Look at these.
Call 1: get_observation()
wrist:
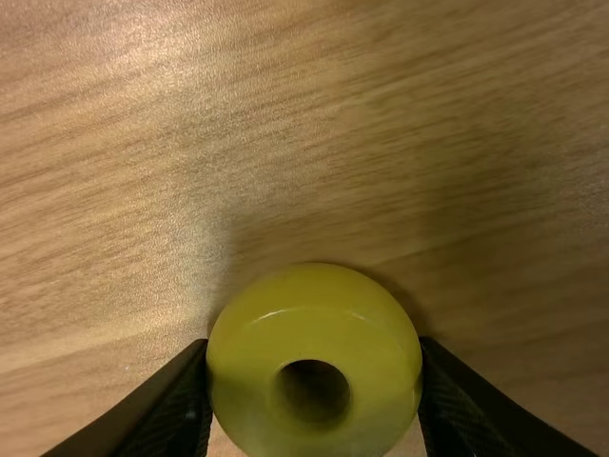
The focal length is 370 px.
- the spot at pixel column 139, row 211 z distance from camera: 8.8 cm
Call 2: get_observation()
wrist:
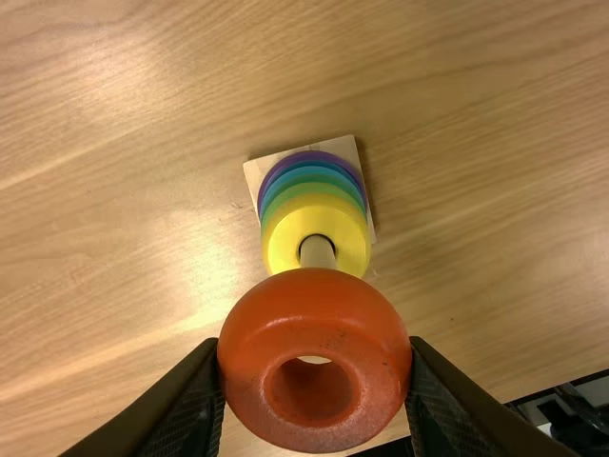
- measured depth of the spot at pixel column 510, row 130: 28.8 cm
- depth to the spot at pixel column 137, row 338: 32.3 cm
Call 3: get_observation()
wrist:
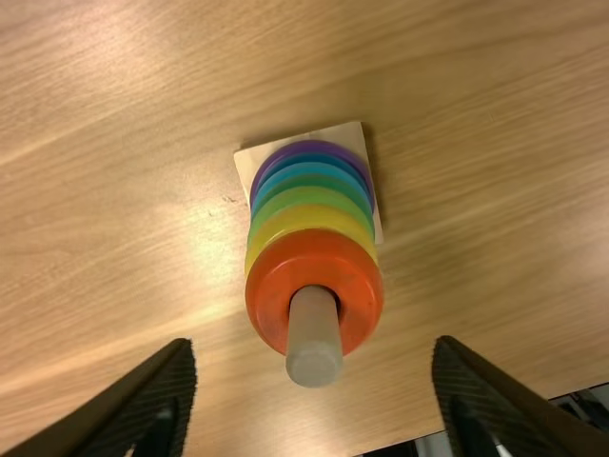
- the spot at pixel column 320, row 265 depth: 14.1 cm
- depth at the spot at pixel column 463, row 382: 6.5 cm
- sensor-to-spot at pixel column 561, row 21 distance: 23.3 cm
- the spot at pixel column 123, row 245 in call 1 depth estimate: 9.0 cm
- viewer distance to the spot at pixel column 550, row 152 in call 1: 8.0 cm
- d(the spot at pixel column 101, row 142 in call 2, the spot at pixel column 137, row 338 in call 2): 16.8 cm
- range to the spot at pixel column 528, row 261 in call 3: 28.2 cm
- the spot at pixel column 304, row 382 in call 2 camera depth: 9.6 cm
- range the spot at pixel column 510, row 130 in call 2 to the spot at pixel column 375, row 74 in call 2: 11.5 cm
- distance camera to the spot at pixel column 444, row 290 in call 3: 28.9 cm
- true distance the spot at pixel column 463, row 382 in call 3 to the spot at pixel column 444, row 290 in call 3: 23.9 cm
